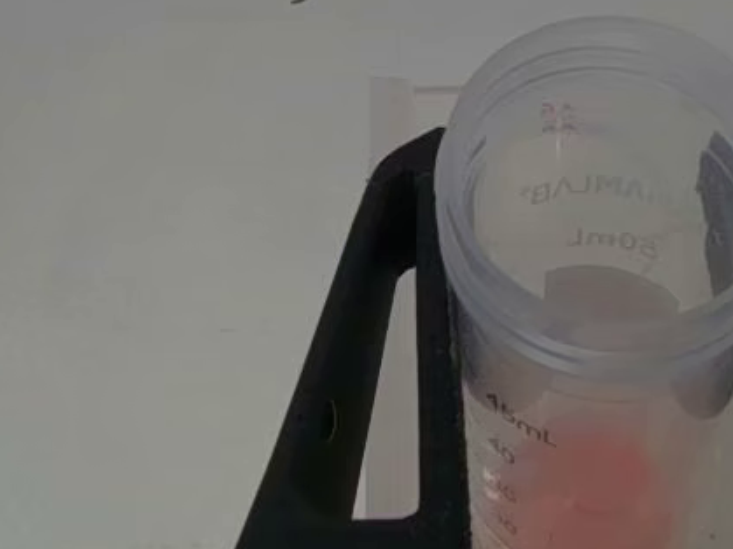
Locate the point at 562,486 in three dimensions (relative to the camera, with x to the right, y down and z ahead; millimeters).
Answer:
(21, 22, 118)

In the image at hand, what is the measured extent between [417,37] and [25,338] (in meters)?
0.114

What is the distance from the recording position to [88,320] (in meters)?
0.238

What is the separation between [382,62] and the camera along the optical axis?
0.272 m

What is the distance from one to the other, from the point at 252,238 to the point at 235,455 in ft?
0.163

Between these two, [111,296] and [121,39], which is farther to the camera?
[121,39]

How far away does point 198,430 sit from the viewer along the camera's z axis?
8.75 inches

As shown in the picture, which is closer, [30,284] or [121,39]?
[30,284]

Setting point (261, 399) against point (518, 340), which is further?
point (261, 399)

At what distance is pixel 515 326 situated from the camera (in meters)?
0.098

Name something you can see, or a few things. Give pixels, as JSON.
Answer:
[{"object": "clear tube", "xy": [588, 378]}]

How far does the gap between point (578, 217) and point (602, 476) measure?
0.028 m

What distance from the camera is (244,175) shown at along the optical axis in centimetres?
25.6

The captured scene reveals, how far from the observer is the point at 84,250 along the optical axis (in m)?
0.248

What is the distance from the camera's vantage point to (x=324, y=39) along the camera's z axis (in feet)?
0.908

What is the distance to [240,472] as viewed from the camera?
0.217 metres

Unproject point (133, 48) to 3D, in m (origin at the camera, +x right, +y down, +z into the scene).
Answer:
(-0.056, -0.056, 0.280)

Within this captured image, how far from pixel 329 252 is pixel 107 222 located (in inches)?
1.94
